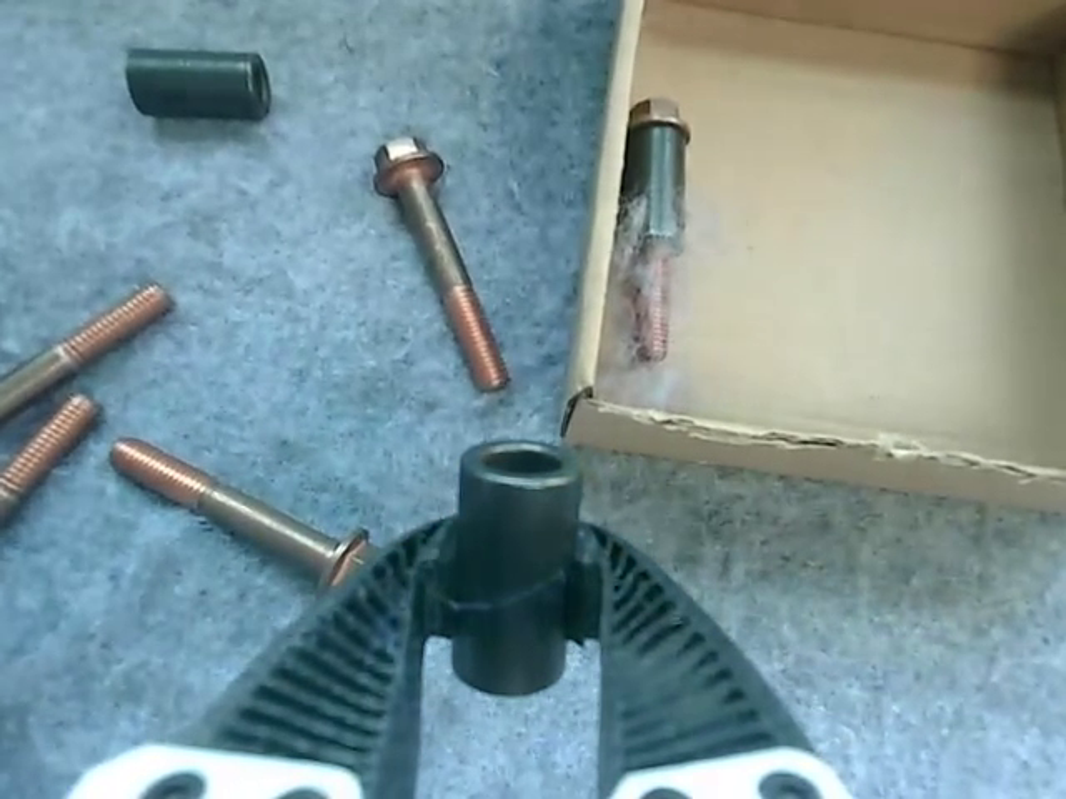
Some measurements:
Would you need to add to the cardboard box at 752,443's x-coordinate to reach the centre's x?
no
Which side of the image has the cardboard box at 752,443 in it, right or left?
right
